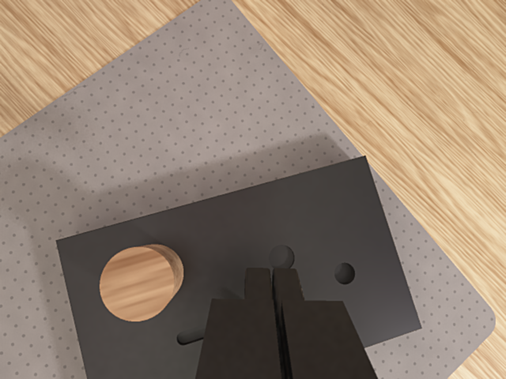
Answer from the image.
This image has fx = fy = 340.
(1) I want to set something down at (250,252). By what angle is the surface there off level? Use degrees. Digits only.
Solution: 0
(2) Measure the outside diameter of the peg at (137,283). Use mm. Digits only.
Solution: 38
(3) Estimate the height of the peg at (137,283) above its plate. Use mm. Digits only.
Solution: 44
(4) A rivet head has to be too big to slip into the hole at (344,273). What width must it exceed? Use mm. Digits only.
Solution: 15
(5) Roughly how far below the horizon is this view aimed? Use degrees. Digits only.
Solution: 81
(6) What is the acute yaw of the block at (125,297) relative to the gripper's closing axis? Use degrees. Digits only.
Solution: 17
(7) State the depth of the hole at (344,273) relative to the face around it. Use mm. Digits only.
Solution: 7
